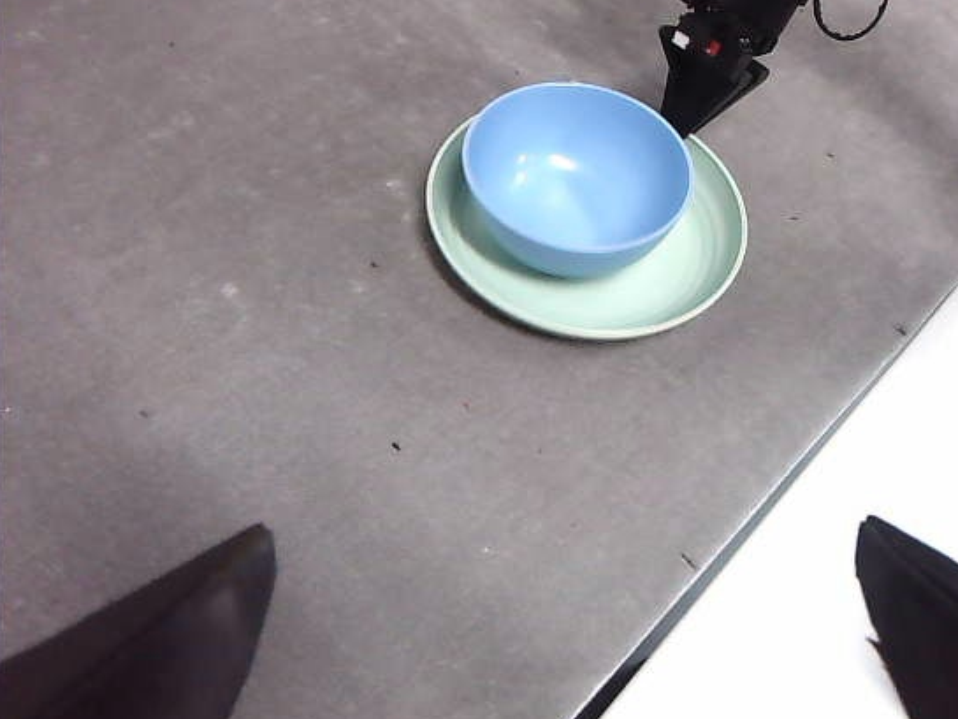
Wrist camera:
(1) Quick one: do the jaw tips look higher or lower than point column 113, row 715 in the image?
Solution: higher
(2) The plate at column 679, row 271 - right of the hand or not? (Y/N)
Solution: Y
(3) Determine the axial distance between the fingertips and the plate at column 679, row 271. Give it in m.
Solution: 0.383
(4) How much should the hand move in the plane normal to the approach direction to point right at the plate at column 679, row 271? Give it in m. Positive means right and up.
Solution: (0.069, -0.058)
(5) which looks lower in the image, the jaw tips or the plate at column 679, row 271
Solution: the jaw tips
